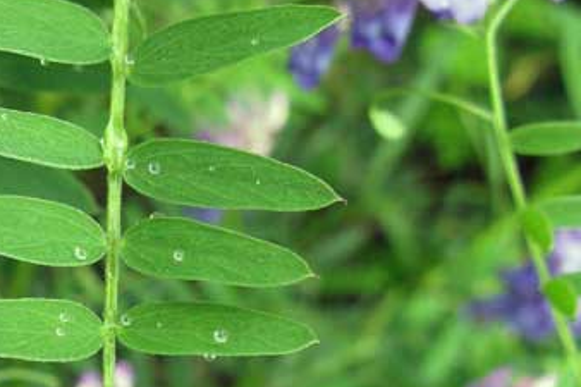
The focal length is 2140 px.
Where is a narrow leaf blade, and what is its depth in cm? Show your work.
Location: (222, 178)
Endpoints: (126, 162), (339, 198)
Size in pixels = √((339 - 126)² + (198 - 162)²) = 216 px
Physical size ≈ 2.3 cm
Distance = focal length × physical size / size in pixels = 2140 × 2.3 / 216 = 22.8 cm
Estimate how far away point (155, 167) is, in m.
0.227
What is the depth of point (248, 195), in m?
0.221
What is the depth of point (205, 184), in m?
0.224
